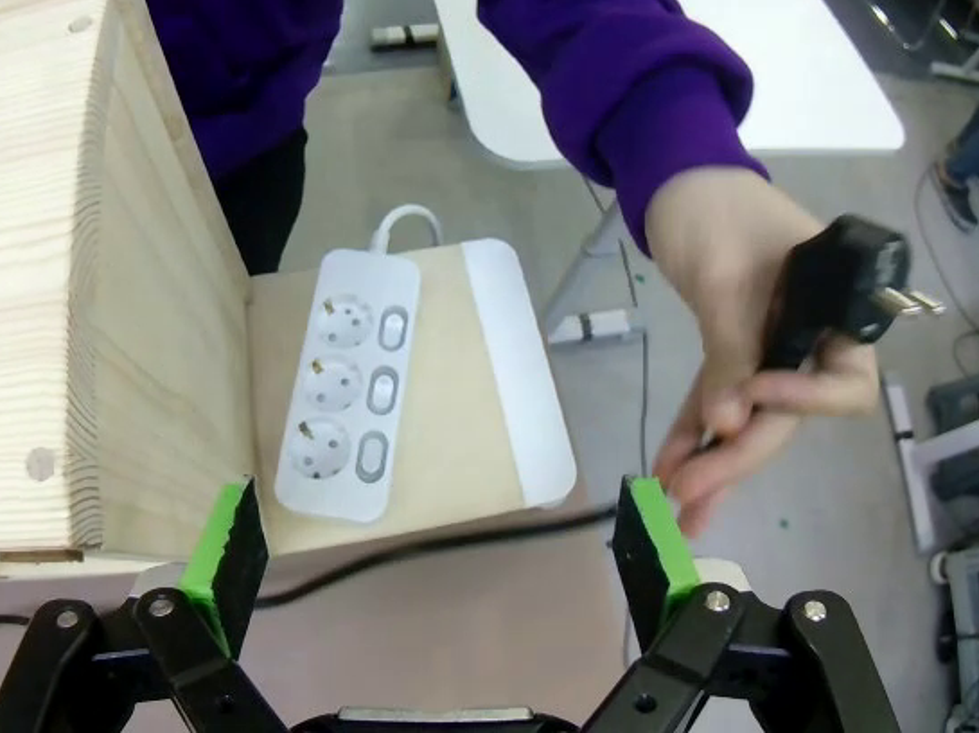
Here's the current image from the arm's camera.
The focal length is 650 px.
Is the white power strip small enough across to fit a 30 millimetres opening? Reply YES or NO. NO
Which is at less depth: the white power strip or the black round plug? The black round plug.
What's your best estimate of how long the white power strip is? I make the white power strip about 173 millimetres.
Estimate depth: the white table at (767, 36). Depth: 698 millimetres.
